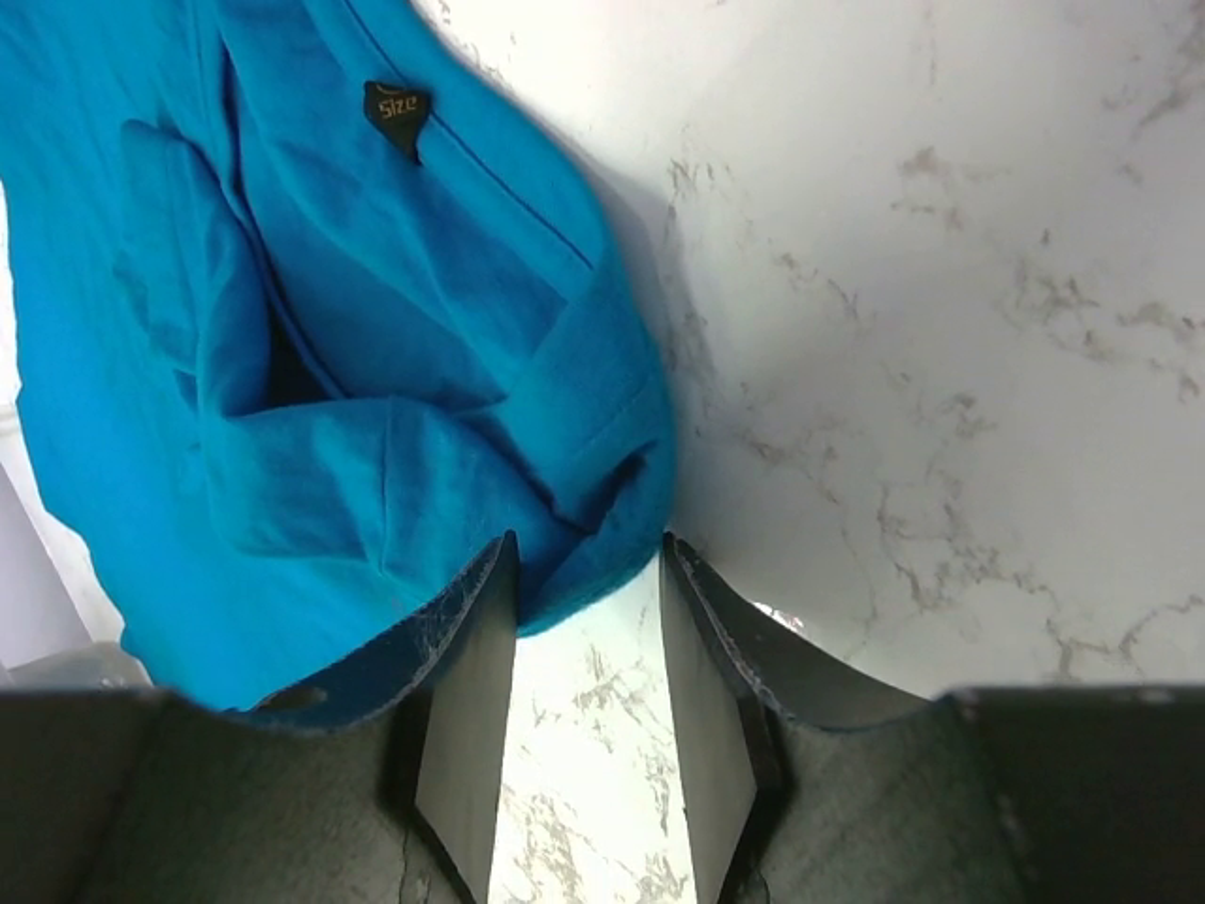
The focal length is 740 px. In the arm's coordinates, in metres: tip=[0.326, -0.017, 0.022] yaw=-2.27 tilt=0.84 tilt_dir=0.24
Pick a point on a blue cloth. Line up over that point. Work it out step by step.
Blue cloth: at (324, 362)
Going straight down, the gripper lands at: (607, 545)
Offset right in the image ≈ -0.111 m
Offset up in the image ≈ 0.018 m
Image right, in the arm's axes = (cos(yaw), sin(yaw)) = (cos(-2.27), sin(-2.27)) = (-0.644, -0.765)
Image up, in the arm's axes = (-sin(yaw), cos(yaw)) = (0.765, -0.644)
Move = offset right × image right + offset up × image up = -0.111 × (-0.644, -0.765) + 0.018 × (0.765, -0.644) = (0.085, 0.073) m
Target = tip + move = (0.326, -0.017) + (0.085, 0.073) = (0.411, 0.056) m
Distance to move = √(0.085² + 0.073²) = 0.112 m
Lined up to begin with (within 0.02 m)? 0.112 ≥ 0.02, so no
